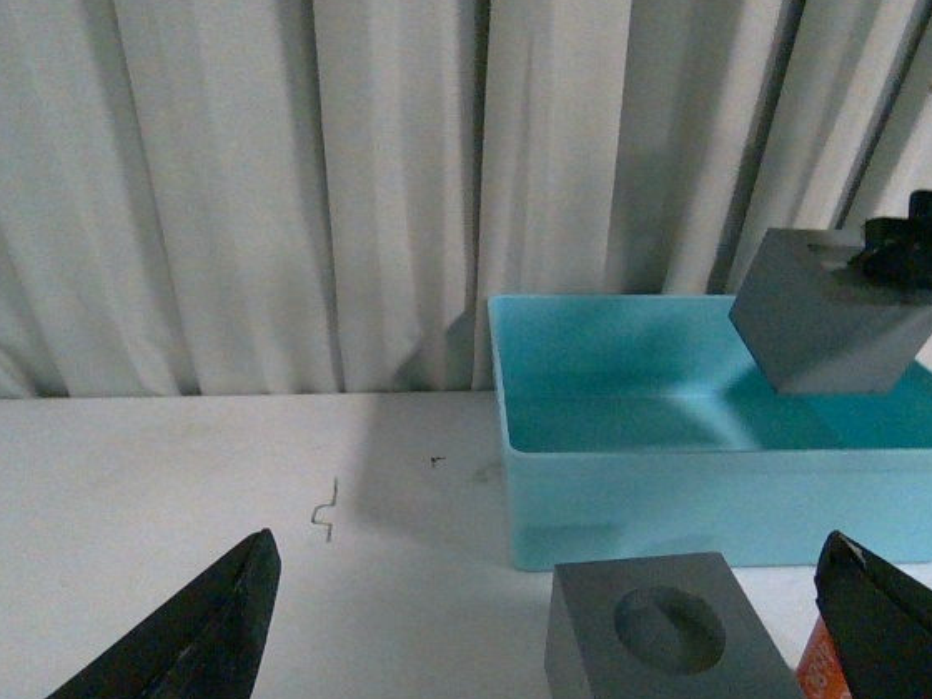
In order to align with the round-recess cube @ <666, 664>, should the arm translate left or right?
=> right
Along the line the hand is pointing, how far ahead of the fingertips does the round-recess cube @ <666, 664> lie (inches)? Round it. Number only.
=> 5
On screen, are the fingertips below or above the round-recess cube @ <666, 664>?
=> above
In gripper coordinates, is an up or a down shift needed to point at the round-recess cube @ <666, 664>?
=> down
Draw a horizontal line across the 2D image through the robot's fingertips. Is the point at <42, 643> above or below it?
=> below
